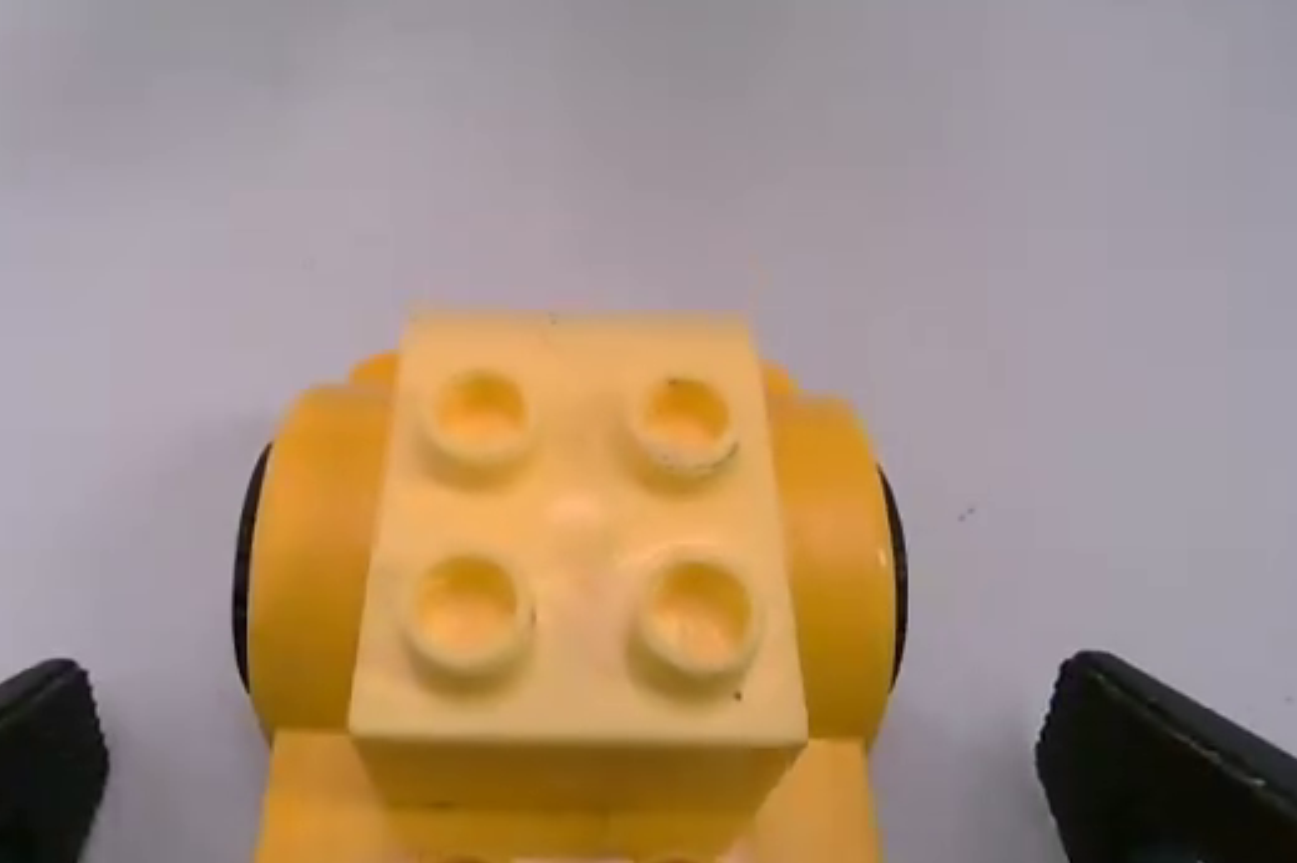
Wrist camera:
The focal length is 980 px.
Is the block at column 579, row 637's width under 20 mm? No.
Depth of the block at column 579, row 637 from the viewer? 7.0 cm.
